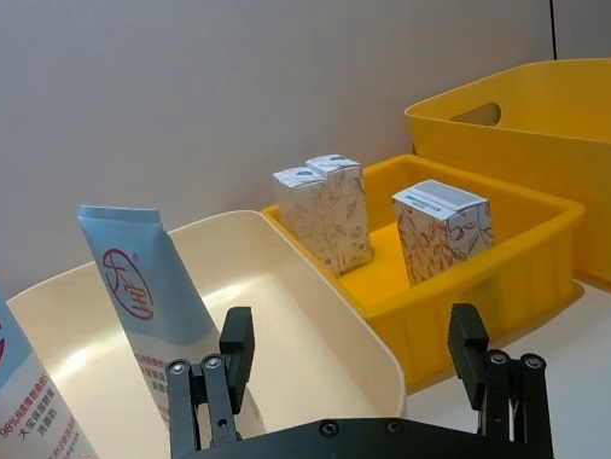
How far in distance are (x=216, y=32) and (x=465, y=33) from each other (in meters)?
0.270

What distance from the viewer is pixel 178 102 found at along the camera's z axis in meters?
0.441

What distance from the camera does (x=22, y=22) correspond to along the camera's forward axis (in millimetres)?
386

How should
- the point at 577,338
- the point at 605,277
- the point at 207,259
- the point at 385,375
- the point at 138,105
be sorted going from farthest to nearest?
the point at 207,259 → the point at 138,105 → the point at 605,277 → the point at 577,338 → the point at 385,375

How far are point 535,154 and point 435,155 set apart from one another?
0.136m

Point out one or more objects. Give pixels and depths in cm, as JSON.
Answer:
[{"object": "tubes", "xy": [137, 303], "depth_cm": 23.1}]

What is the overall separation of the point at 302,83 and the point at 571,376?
34.6 cm

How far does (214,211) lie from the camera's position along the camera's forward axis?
48.2 cm

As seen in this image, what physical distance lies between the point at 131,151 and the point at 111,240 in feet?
0.784

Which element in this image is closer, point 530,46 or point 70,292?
point 70,292

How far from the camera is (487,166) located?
39.2 cm

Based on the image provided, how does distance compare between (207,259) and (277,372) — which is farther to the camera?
(207,259)

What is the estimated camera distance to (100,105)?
421mm

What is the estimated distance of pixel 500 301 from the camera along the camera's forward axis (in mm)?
304

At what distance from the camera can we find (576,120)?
0.518 meters

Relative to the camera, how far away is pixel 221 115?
456mm

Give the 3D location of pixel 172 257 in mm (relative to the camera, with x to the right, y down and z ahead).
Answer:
(-57, 12, 209)

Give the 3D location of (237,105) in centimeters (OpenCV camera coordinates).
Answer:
(-6.4, -11.8, 45.8)
